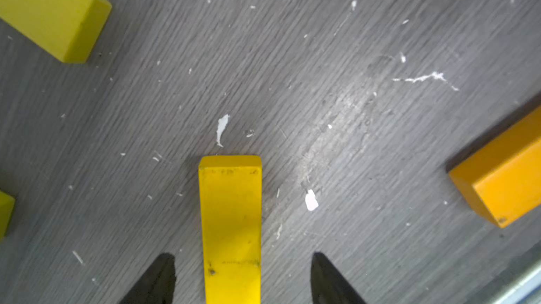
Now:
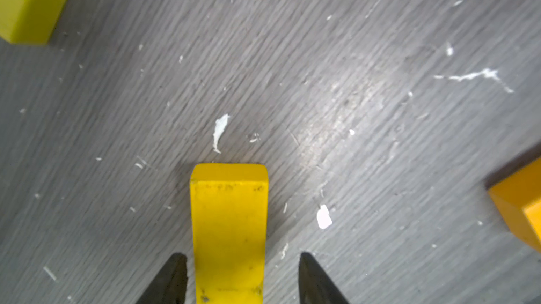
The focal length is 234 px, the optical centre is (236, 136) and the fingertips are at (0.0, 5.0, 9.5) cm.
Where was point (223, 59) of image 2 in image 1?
[223, 70]
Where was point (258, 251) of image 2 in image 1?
[256, 227]
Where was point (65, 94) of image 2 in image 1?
[97, 101]
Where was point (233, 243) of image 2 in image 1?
[234, 220]
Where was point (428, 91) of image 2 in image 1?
[389, 91]
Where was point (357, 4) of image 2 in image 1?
[327, 25]
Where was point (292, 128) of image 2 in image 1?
[281, 124]
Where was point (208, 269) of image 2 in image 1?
[214, 245]
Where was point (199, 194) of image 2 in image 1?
[206, 178]
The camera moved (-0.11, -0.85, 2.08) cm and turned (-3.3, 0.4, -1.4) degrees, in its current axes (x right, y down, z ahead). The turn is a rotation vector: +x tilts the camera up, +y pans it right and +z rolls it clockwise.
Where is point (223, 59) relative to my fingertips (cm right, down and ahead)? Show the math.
In image 1: (223, 70)
Lens distortion: small
With the camera's turn undone = (223, 70) rotated by (3.3, -0.4, 1.4) degrees = (223, 55)
Parallax in y = 55 - 59 = -4 px, too small to triangulate
Estimated depth ≈ 8.6 cm
Right of the camera ≈ -0.5 cm
Down from the camera ≈ -2.6 cm
From the fingertips = (right, down, depth) - fingertips = (-0.5, -2.6, 8.6) - (0.0, 5.0, 9.5) = (-0.5, -7.6, -0.9) cm
Between the fingers? no
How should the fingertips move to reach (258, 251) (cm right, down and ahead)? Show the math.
In image 1: (256, 227)
Lens distortion: small
With the camera's turn undone = (256, 227) rotated by (3.3, -0.4, 1.4) degrees = (252, 212)
Parallax in y = 212 - 251 = -39 px
Pixels from centre = 212 - 136 = 76 px
Depth = (focal length * move down - pixels from centre * move ahead) / parallax = (234 * (-0.85) - 76 * 2.08) / (-39) = (-198.9 - 158.08) / (-39) = -356.98 / (-39) = 9.2 cm
Right of the camera ≈ 0.9 cm
Down from the camera ≈ 4.2 cm
From the fingertips = (right, down, depth) - fingertips = (0.9, 4.2, 9.2) - (0.0, 5.0, 9.5) = (0.9, -0.8, -0.3) cm
Between the fingers? yes
